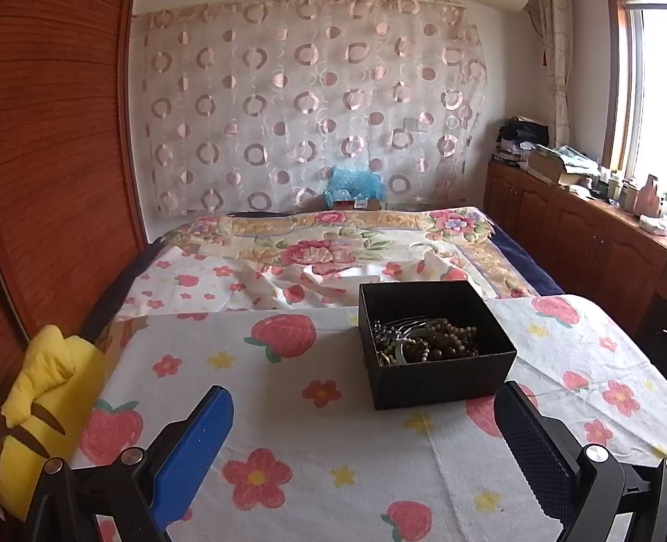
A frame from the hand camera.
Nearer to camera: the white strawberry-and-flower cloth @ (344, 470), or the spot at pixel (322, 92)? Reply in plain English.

The white strawberry-and-flower cloth @ (344, 470) is closer to the camera.

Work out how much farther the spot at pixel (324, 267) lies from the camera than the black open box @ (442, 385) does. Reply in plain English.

Depth difference is 33.4 inches.

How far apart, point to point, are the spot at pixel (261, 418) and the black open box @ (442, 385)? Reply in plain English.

I'd say 6.4 inches.

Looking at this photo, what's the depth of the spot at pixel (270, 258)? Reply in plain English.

The spot at pixel (270, 258) sits about 45.8 inches away.

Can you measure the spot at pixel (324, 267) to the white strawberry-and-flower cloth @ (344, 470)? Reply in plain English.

I'd say 35.6 inches.

